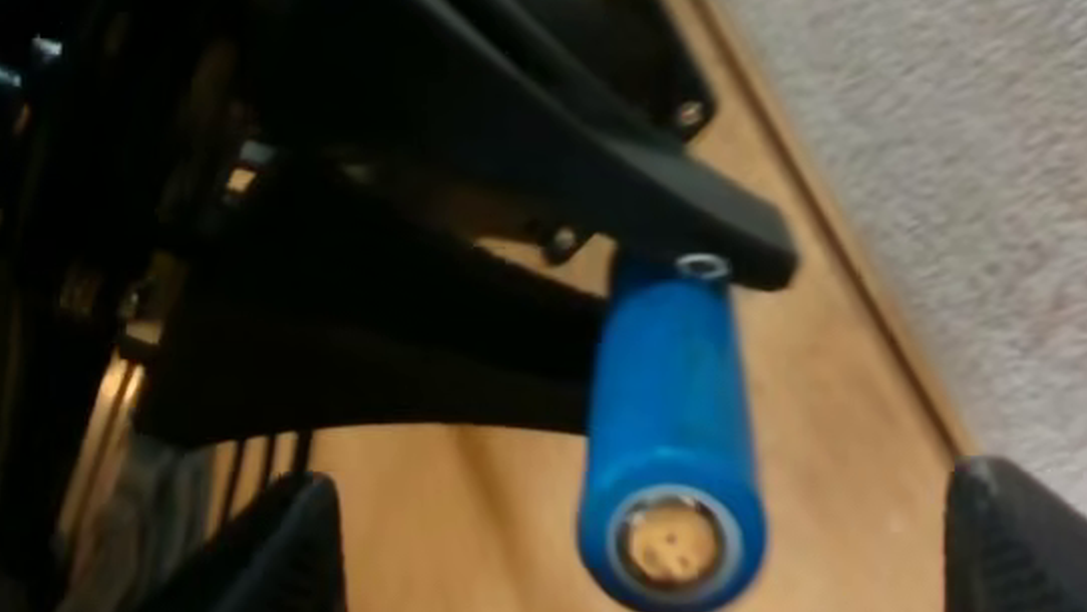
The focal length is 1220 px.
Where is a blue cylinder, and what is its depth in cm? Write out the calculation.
Location: (670, 512)
Edges: (588, 430), (752, 446)
Span in pixels = √((752 - 588)² + (446 - 430)²) = 165 px
Real span ≈ 1.7 cm
Depth = focal length × real span / span in pixels = 1220 × 1.7 / 165 = 12.6 cm
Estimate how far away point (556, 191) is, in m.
0.147
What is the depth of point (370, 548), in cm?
49.9
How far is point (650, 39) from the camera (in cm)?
41.6
